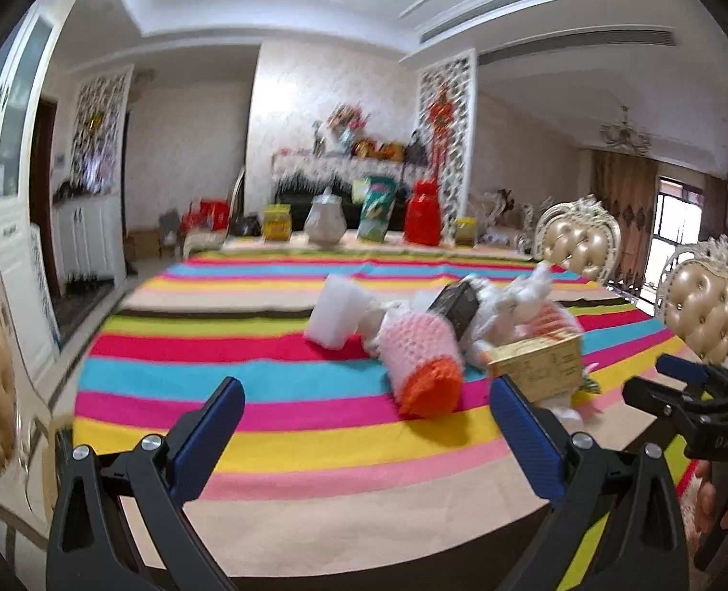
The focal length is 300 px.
Q1. What's the depth to the tan box at pixel (541, 365)? Measure in millimetres.
A1. 232 millimeters

Q2. What's the depth of pixel (326, 440) in this frame? Measure in millimetres.
A2. 219 millimeters

Q3. Give me the range from the camera to pixel (540, 325). Measure in millimetres.
A3. 284 millimeters

Q4. From where the camera sits, does pixel (165, 288) lie nearer than pixel (153, 183)?
A4. yes

Q5. Depth-wise, how much farther is pixel (249, 68) than pixel (337, 459)? Measure in millimetres.
A5. 2354 millimeters

Q6. Find the depth of pixel (443, 66). Measure in millimetres.
A6. 2330 millimeters

